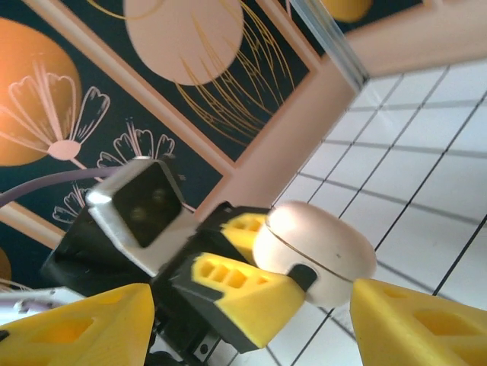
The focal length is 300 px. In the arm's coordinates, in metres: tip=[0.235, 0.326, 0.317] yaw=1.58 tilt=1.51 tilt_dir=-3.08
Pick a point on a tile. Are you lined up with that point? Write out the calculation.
Tile: at (453, 190)
Where the gripper would land if lowered straight down: below the image
Offset right in the image ≈ 0.120 m
Offset up in the image ≈ 0.284 m
Image right, in the arm's axes = (cos(yaw), sin(yaw)) = (cos(1.58), sin(1.58)) = (-0.009, 1.000)
Image up, in the arm's axes = (-sin(yaw), cos(yaw)) = (-1.000, -0.009)
Move = offset right × image right + offset up × image up = 0.120 × (-0.009, 1.000) + 0.284 × (-1.000, -0.009) = (-0.285, 0.117) m
Goal = tip + move = (0.235, 0.326) + (-0.285, 0.117) = (-0.050, 0.443) m
Length of the move = √((-0.285)² + 0.117²) = 0.308 m
Lined up (within 0.02 m)? 0.308 ≥ 0.02, so no
